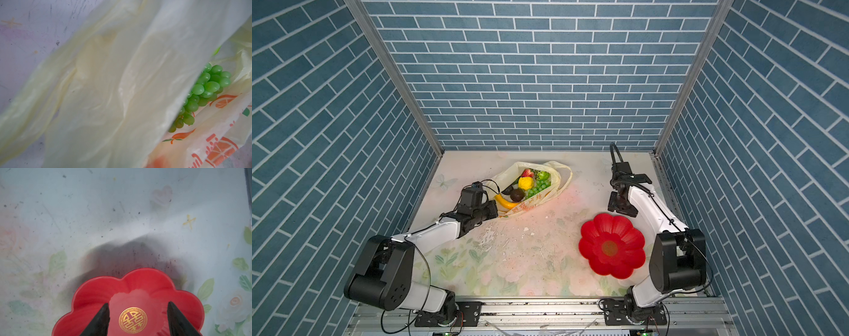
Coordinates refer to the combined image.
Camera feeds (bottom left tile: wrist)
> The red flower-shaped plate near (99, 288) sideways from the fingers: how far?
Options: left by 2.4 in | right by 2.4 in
left by 2.4 in
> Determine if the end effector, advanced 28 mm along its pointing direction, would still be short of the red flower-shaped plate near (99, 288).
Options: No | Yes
Yes
